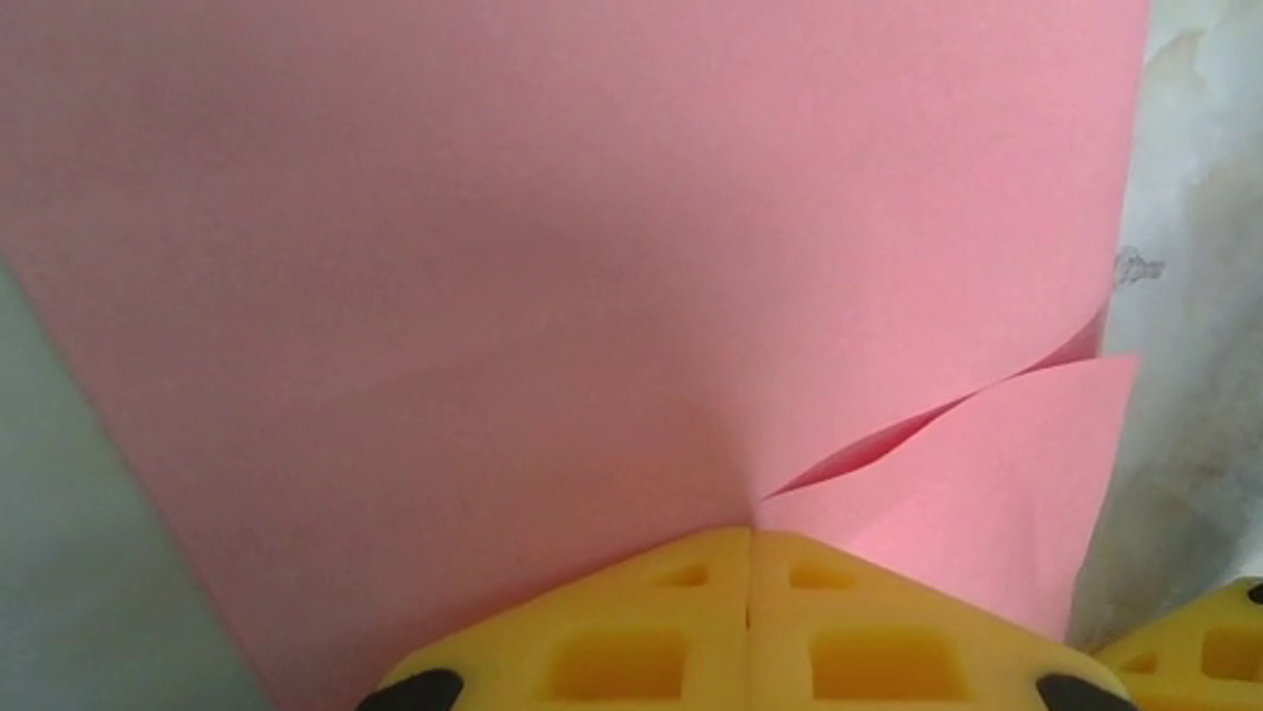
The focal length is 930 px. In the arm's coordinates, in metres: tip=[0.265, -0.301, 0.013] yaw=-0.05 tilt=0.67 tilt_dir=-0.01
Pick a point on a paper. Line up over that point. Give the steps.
Paper: pixel (570, 98)
Where the gripper would land: (748, 573)
Offset right in the picture: about -0.017 m
Offset up in the picture: about 0.052 m
Picture right, in the arm's axes = (cos(yaw), sin(yaw)) = (cos(-0.05), sin(-0.05)) = (0.999, -0.050)
Picture up, in the arm's axes = (-sin(yaw), cos(yaw)) = (0.050, 0.999)
Move = offset right * picture right + offset up * picture up = -0.017 * (0.999, -0.050) + 0.052 * (0.050, 0.999) = (-0.014, 0.053) m
New position = tip + move = (0.265, -0.301) + (-0.014, 0.053) = (0.251, -0.248) m
Length of the move = sqrt((-0.014)^2 + 0.053^2) = 0.055 m
Already lined up (within 0.02 m)? 0.055 >= 0.02, so no
